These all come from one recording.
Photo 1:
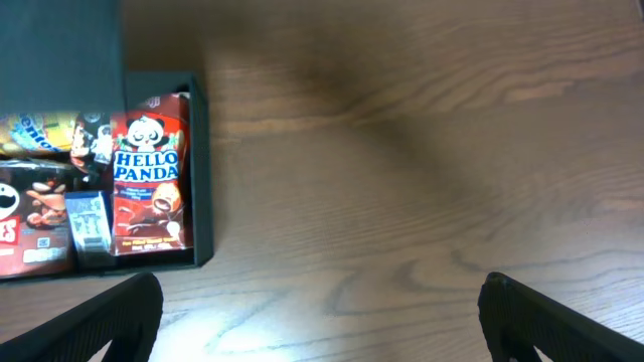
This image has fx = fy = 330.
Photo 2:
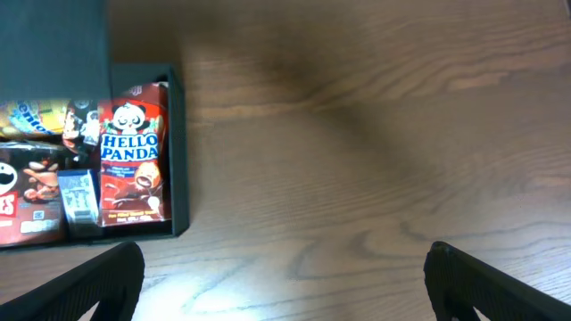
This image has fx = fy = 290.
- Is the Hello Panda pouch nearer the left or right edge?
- Left
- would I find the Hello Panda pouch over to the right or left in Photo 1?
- Left
